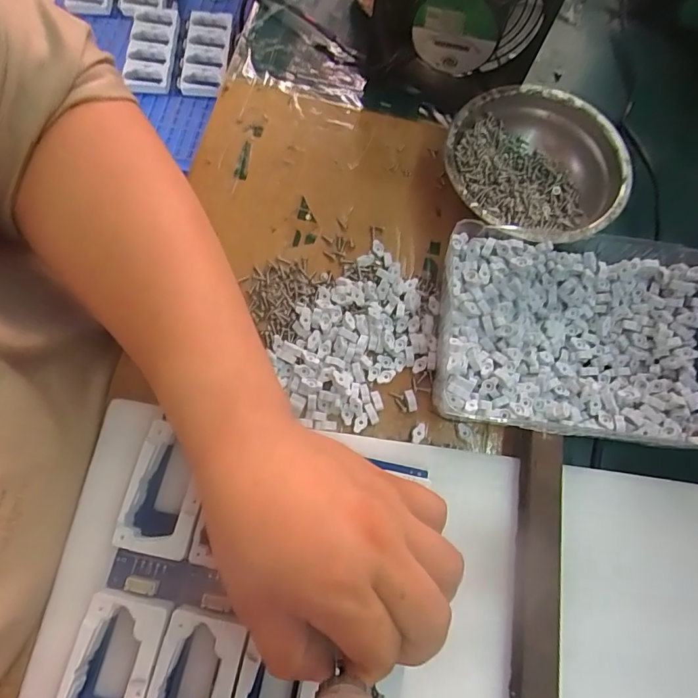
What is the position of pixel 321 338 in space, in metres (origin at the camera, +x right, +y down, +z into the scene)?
(-0.018, -0.007, 0.303)

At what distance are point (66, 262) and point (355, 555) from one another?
0.667 feet

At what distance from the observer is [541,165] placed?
1.168ft

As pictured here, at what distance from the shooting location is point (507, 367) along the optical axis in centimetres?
28.3

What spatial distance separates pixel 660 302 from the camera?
0.303 m

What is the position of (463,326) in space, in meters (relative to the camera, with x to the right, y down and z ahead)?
(0.072, -0.014, 0.289)

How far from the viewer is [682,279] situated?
0.297 m

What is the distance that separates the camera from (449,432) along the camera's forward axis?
0.301 metres

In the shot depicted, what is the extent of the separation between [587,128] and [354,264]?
0.195 metres

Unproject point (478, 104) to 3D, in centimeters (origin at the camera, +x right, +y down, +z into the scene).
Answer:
(9.3, -17.5, 33.2)

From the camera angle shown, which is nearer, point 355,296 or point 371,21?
point 355,296

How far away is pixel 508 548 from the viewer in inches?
10.63

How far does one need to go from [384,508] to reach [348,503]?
0.059 ft

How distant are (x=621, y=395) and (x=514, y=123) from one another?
213 millimetres

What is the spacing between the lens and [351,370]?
30.1 centimetres

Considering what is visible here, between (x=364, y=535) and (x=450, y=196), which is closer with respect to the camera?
(x=364, y=535)

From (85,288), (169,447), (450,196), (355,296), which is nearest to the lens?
(85,288)

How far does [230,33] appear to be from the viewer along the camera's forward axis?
760 millimetres

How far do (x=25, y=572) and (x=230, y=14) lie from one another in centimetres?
83.4

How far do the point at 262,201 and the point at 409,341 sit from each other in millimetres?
148

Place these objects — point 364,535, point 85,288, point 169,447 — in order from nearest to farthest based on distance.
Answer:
point 364,535, point 85,288, point 169,447

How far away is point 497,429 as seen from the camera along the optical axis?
0.298m

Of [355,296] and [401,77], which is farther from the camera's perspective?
[401,77]
